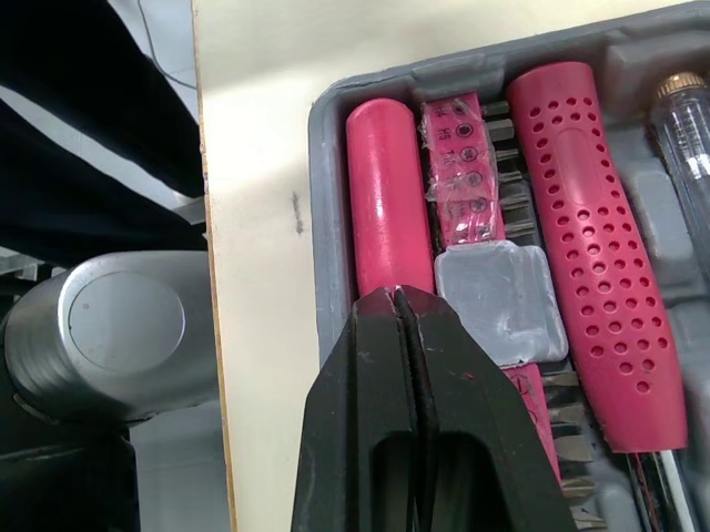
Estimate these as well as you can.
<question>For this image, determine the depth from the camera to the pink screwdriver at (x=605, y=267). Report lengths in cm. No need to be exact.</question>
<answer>10 cm</answer>
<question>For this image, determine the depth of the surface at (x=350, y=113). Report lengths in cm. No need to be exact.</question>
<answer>12 cm</answer>
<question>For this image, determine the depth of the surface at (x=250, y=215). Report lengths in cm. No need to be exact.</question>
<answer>14 cm</answer>
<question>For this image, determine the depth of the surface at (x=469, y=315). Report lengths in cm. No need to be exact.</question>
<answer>10 cm</answer>
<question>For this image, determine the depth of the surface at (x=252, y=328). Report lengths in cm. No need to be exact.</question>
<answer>13 cm</answer>
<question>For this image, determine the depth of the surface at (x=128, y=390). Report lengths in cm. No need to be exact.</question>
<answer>23 cm</answer>
